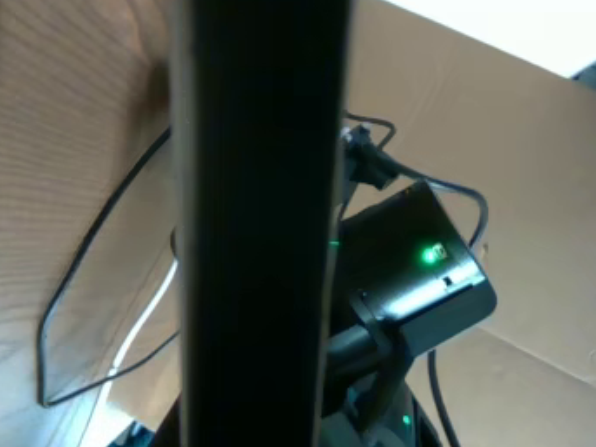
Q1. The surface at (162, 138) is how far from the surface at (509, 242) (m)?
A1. 0.707

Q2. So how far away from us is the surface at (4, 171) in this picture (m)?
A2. 0.226

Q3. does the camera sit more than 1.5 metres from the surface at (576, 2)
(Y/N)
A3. N

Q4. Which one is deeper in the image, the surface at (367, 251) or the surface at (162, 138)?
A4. surface at (162, 138)

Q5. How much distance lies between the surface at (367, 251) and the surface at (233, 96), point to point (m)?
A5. 0.229

